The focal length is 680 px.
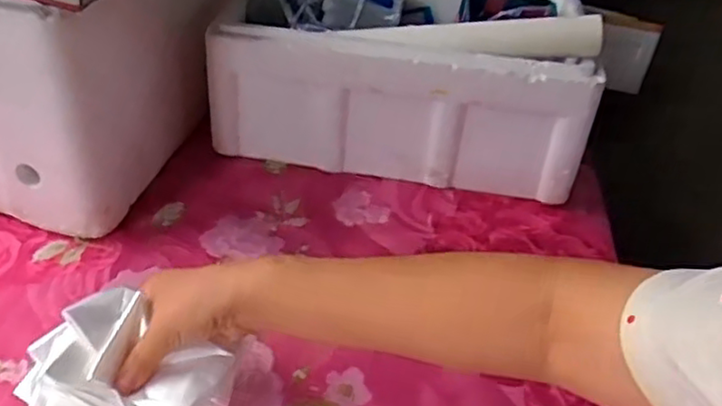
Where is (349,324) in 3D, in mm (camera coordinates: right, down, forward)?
(-8, 76, 424)

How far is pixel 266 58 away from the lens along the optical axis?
67.1cm

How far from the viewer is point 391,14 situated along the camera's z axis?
76.4cm

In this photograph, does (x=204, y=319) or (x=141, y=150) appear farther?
(x=141, y=150)

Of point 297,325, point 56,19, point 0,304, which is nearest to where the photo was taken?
point 297,325

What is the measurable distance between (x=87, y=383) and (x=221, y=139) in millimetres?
362

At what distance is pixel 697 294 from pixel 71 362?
0.36 m

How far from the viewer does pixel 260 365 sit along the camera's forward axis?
53.9 centimetres

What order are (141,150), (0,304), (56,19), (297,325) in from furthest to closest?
1. (141,150)
2. (0,304)
3. (56,19)
4. (297,325)

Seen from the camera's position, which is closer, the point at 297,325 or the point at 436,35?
the point at 297,325

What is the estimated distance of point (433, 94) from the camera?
660 millimetres

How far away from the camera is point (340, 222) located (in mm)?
679

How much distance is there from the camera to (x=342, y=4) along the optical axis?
2.462 feet

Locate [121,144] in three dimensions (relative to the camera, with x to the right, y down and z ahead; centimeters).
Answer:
(-22.4, -5.4, 61.7)

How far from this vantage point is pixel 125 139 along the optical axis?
2.038ft

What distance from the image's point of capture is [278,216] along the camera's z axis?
0.68 m

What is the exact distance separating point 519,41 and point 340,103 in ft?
0.60

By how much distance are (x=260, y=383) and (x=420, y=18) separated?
0.54 metres

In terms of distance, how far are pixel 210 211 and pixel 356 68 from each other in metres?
0.20

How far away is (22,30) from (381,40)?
324mm

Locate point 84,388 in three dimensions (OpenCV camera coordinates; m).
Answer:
(-0.179, 0.120, 0.429)

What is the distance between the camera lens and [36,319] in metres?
0.56

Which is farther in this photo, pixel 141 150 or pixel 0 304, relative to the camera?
pixel 141 150
